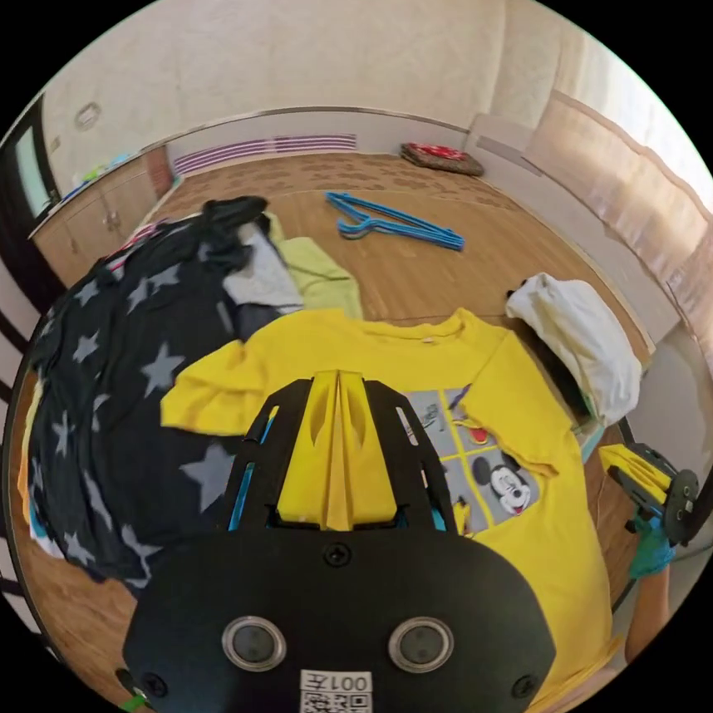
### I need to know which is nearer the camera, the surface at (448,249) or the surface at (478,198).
surface at (448,249)

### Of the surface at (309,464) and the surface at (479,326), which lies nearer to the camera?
surface at (309,464)

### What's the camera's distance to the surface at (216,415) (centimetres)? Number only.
23.6

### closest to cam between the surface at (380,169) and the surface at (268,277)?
surface at (268,277)

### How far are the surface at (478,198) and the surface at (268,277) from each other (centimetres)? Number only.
137.4

